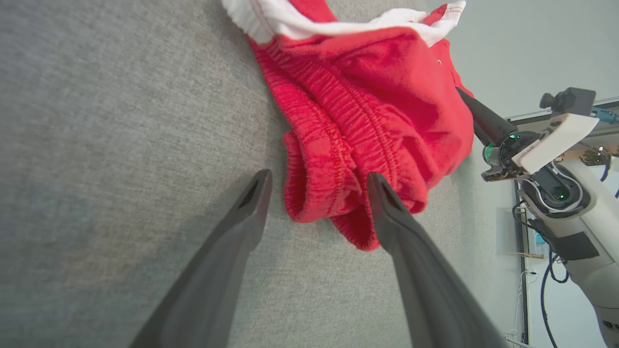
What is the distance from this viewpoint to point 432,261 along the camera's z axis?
6.5 centimetres

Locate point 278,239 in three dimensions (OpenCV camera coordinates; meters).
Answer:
(-0.016, 0.037, 0.119)

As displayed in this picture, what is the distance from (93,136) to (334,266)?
134 millimetres

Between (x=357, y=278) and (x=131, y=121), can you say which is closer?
(x=131, y=121)

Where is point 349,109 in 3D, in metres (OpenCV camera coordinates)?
(0.018, -0.026, 0.105)

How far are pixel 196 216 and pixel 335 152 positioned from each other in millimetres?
61

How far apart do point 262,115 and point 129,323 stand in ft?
0.314

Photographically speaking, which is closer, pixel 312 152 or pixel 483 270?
pixel 312 152

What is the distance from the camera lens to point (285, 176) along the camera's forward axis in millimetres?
120

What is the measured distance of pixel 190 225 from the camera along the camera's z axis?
0.299 ft

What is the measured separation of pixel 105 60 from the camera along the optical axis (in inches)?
2.87

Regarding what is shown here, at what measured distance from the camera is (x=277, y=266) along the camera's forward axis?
119 millimetres

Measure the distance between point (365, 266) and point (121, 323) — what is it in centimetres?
14.0

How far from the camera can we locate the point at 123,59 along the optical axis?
0.249 ft

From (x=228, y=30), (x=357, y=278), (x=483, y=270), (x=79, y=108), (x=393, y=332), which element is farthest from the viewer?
(x=483, y=270)

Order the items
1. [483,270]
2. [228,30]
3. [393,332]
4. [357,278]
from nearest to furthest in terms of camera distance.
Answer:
[228,30] → [357,278] → [393,332] → [483,270]

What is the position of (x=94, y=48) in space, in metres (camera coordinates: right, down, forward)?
(-0.068, -0.038, 0.071)

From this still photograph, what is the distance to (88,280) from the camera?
0.235 feet

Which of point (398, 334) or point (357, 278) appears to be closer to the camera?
point (357, 278)

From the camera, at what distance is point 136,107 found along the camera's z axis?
7.9cm

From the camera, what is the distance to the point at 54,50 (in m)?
0.064

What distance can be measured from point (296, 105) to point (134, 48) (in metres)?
0.063

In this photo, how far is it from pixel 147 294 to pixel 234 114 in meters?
0.076
